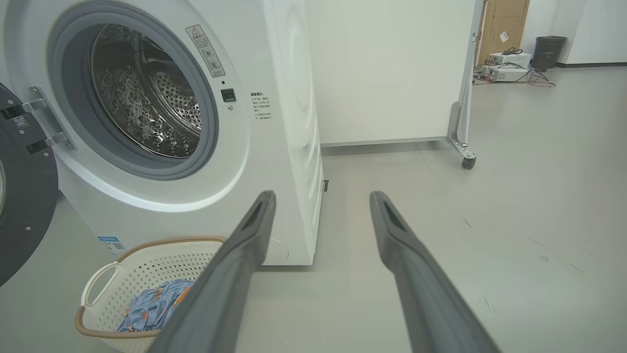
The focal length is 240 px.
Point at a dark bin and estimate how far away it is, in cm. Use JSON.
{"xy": [545, 48], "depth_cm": 222.7}
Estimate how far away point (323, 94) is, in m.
1.020
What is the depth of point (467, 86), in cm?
97.4
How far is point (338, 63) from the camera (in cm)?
95.3
